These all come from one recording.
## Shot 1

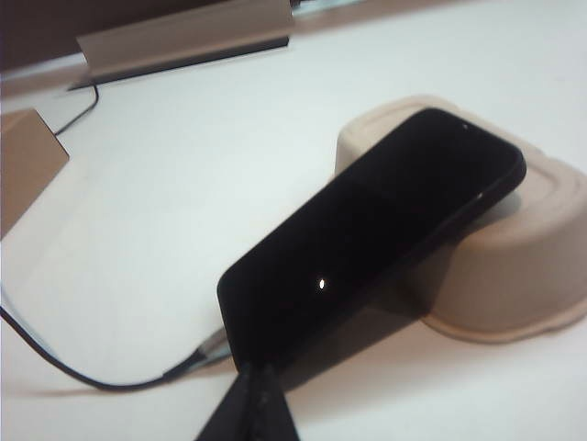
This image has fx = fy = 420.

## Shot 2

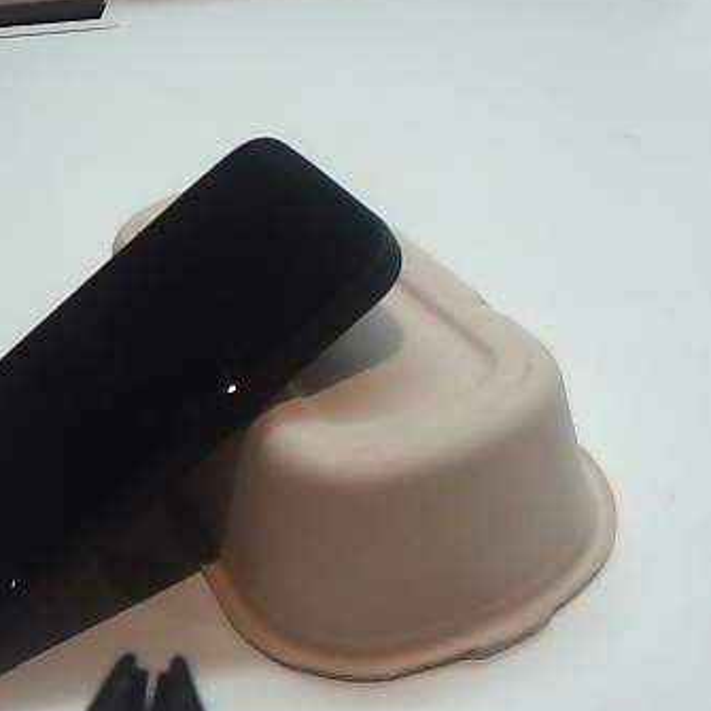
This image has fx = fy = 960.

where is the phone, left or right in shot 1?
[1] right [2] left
[1] right
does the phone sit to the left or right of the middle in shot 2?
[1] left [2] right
[1] left
